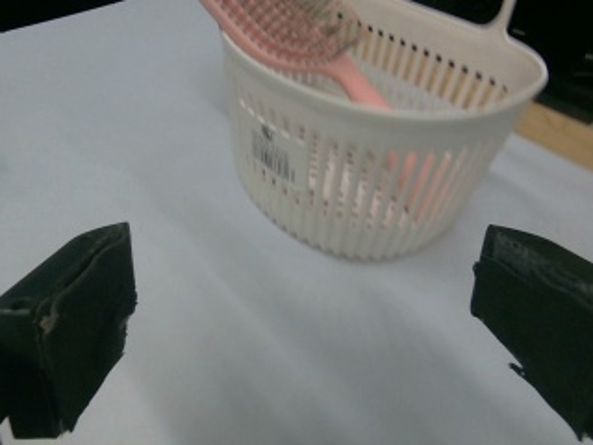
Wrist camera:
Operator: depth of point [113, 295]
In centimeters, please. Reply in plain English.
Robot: From the lens, point [113, 295] is about 7.6 centimeters away.
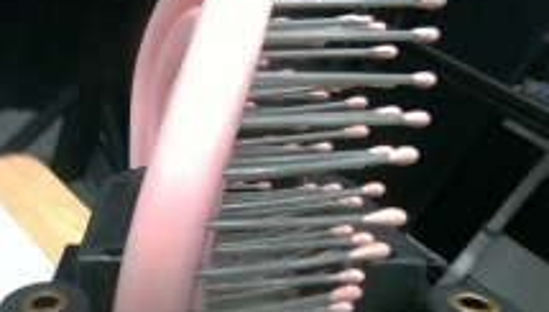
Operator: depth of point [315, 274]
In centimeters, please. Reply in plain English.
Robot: From the lens, point [315, 274] is about 8.0 centimeters away.
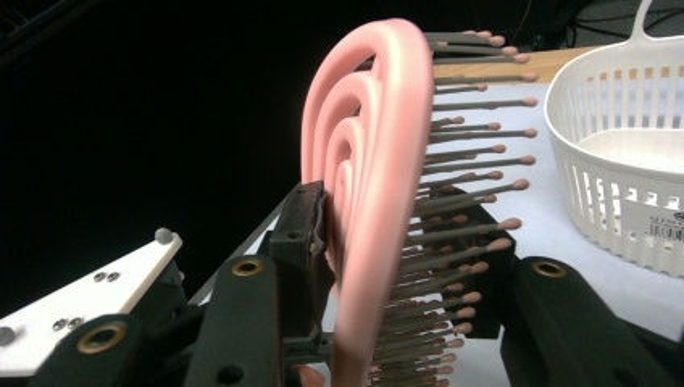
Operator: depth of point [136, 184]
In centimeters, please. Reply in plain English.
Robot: From the lens, point [136, 184] is about 98.1 centimeters away.
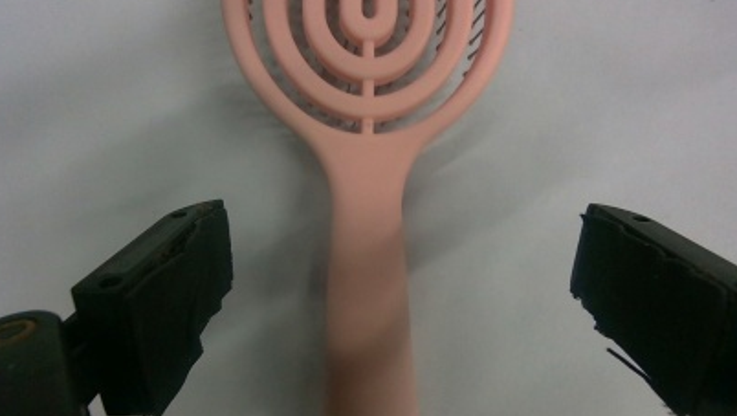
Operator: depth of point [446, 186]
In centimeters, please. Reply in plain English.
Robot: From the lens, point [446, 186] is about 13.6 centimeters away.
